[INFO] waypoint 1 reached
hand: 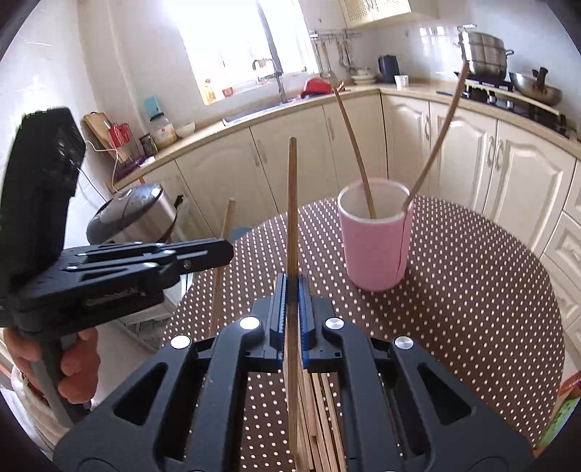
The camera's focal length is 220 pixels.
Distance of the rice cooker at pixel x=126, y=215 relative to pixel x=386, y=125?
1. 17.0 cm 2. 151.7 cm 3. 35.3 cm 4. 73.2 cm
2
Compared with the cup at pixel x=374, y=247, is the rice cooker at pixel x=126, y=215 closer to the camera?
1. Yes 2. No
2
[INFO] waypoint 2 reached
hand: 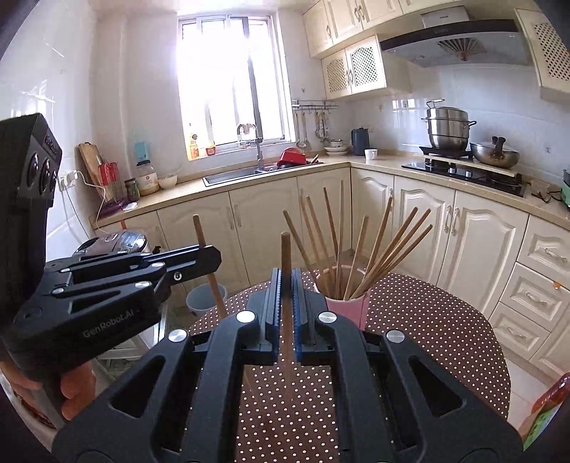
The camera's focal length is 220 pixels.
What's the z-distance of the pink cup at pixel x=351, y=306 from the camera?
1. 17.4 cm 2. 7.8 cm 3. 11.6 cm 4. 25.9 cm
4
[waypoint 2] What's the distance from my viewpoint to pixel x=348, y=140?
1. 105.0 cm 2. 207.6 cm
2
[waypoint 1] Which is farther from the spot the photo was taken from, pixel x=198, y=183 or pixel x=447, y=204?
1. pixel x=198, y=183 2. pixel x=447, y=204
1
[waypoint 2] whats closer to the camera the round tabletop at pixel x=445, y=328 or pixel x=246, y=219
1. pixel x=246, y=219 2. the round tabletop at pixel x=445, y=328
2
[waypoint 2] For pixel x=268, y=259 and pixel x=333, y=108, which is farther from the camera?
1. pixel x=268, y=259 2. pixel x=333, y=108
2
